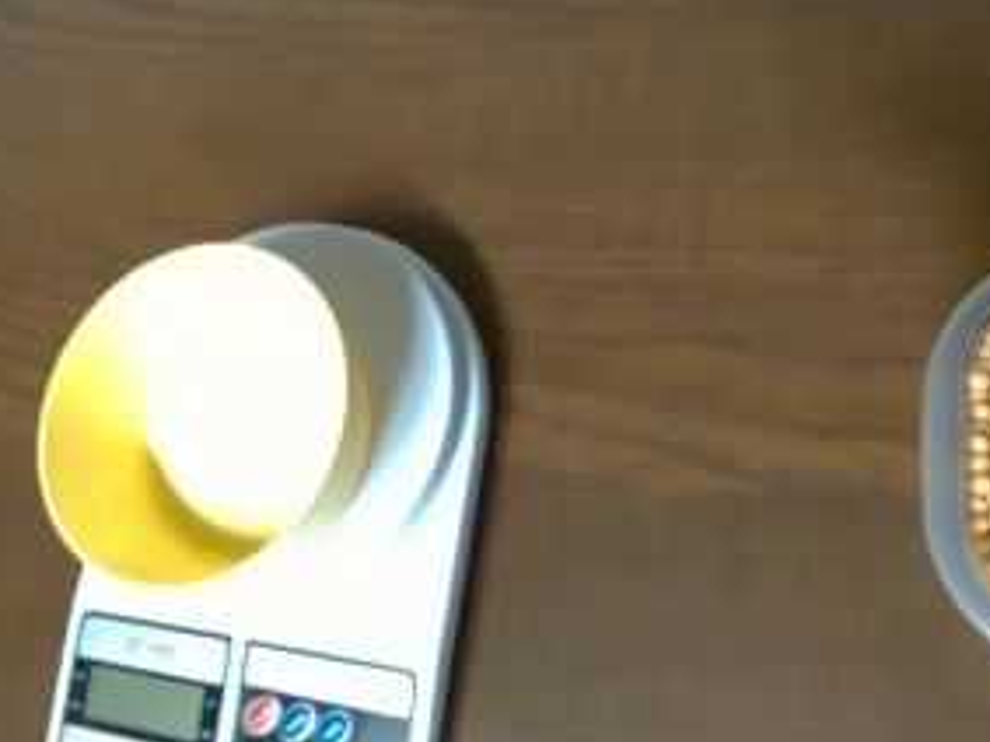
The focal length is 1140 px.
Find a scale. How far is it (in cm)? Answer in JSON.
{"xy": [246, 715], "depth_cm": 40.1}
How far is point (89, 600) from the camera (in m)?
0.44
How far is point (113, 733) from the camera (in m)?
0.42
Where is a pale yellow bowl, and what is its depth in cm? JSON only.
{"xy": [208, 432], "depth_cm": 42.5}
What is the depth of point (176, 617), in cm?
42.1
